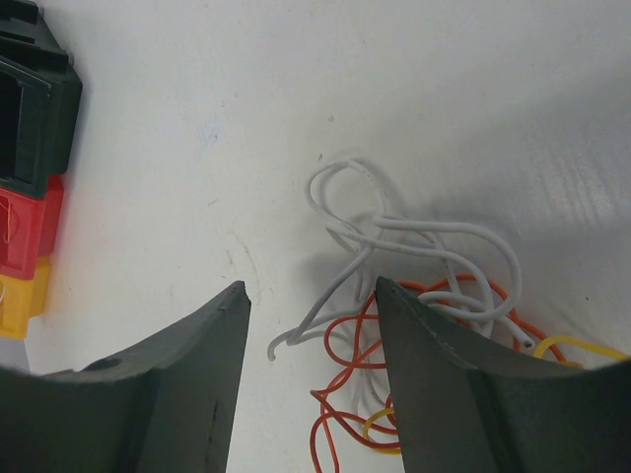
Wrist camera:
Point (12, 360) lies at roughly 64.9 centimeters from the camera.
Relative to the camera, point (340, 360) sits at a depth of 16.8 centimeters.
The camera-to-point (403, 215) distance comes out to 14.4 centimeters.
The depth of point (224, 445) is 10.8 centimeters.
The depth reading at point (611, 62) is 9.9 centimeters.
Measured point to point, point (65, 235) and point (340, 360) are 37.3 centimeters apart.
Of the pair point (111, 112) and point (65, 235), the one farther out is point (65, 235).
